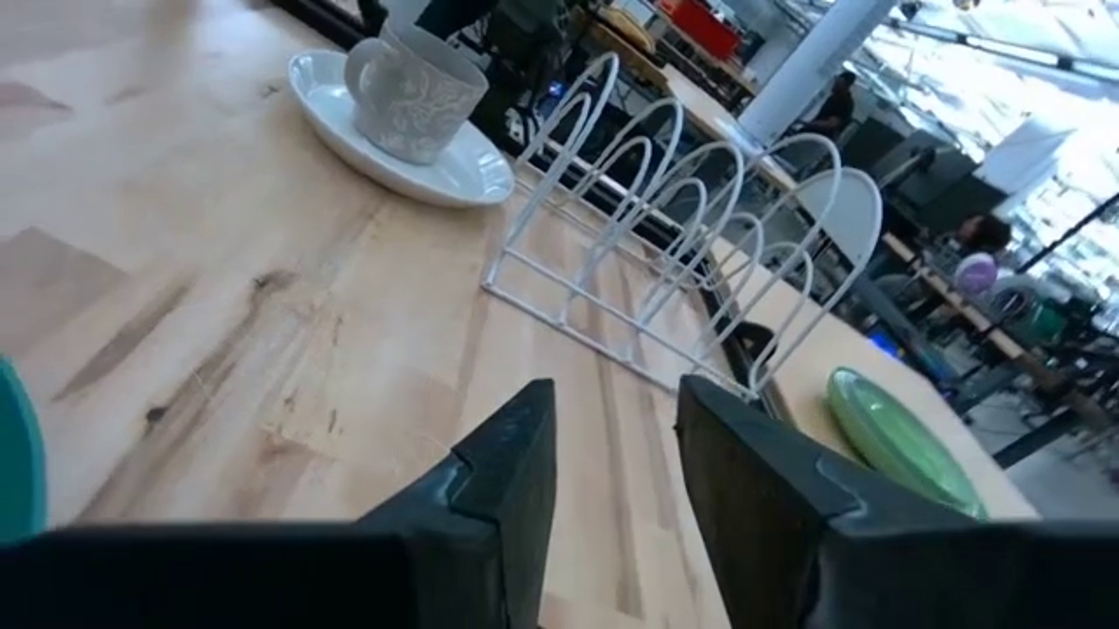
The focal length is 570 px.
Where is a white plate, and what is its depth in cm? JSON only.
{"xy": [467, 177], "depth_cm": 59.5}
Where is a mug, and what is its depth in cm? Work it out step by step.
Position in the image: (417, 86)
Endpoints: (350, 51), (458, 128)
Size in the image = √((458 − 350)² + (128 − 51)²) = 133 px
Real size ≈ 11.1 cm
Distance = focal length × real size / size in the image = 570 × 11.1 / 133 = 47.6 cm
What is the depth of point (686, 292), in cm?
75.4
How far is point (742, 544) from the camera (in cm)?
7.6
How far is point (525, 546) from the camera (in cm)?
7.2
